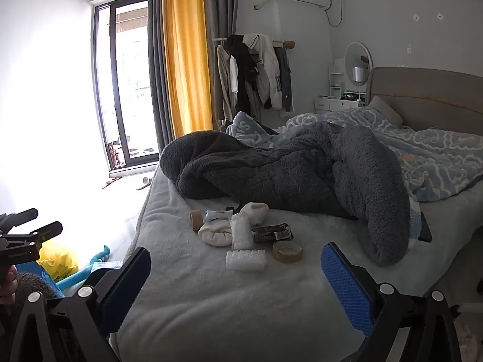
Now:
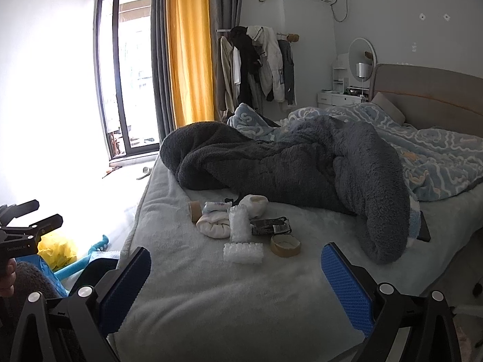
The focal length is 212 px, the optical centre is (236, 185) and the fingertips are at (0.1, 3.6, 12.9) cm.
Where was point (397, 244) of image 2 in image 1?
[398, 245]
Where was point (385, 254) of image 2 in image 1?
[386, 255]
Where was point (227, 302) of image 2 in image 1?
[231, 309]
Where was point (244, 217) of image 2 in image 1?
[245, 224]
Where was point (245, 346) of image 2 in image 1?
[249, 351]
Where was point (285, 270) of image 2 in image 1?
[288, 276]
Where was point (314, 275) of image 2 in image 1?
[317, 280]
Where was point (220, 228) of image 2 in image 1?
[222, 236]
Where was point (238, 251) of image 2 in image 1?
[241, 258]
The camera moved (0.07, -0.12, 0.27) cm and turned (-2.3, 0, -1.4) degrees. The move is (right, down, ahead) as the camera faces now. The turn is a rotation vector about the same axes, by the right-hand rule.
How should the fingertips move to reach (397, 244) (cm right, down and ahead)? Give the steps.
Same point in image 1: (398, 245)
Lens distortion: too large to triangulate
Depth by eye ≈ 22.8 cm
Right of the camera ≈ 22.9 cm
Down from the camera ≈ 8.4 cm
From the fingertips = (right, down, depth) − fingertips = (22.9, 8.4, 22.8) − (0.1, 3.6, 12.9) = (22.8, 4.8, 9.9) cm
Would the fingertips close on that exact spot? no
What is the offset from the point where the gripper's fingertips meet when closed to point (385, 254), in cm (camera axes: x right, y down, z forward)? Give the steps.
Same point in image 1: (386, 255)
Lens distortion: too large to triangulate
Depth by eye ≈ 24.4 cm
Right of the camera ≈ 22.0 cm
Down from the camera ≈ 10.2 cm
From the fingertips = (right, down, depth) − fingertips = (22.0, 10.2, 24.4) − (0.1, 3.6, 12.9) = (21.9, 6.6, 11.5) cm
Would the fingertips close on that exact spot? no
